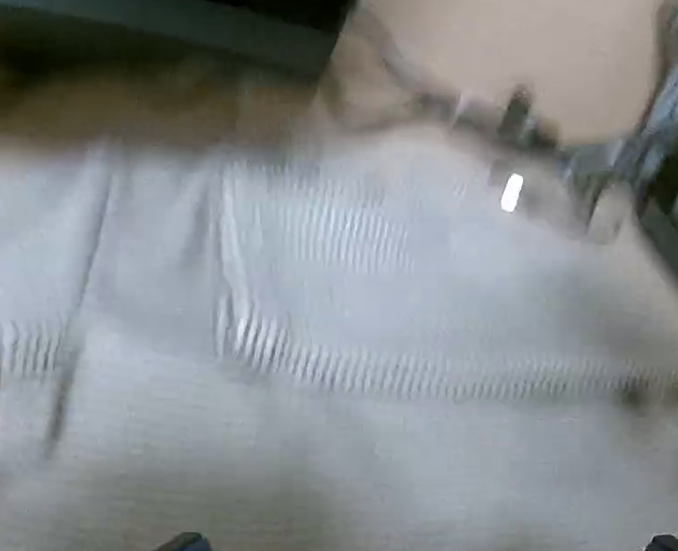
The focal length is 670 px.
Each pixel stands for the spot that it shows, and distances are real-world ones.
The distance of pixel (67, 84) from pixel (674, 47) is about 0.415 m.
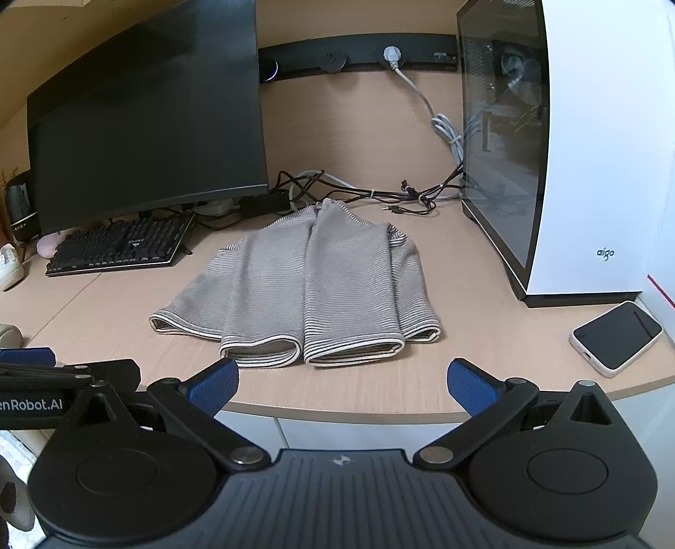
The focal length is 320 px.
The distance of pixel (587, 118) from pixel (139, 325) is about 0.531 m.
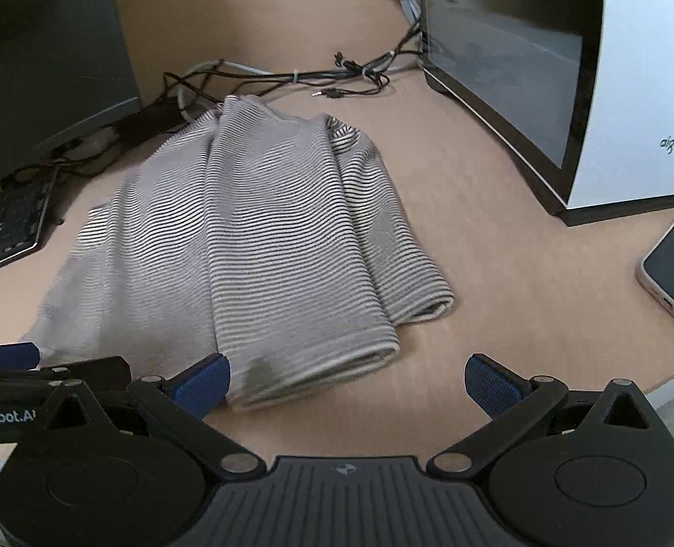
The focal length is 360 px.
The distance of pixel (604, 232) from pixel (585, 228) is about 0.017 m.
